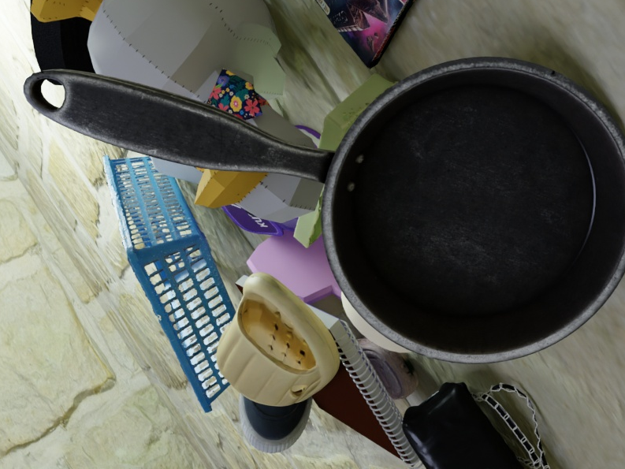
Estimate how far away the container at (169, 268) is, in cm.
100.7
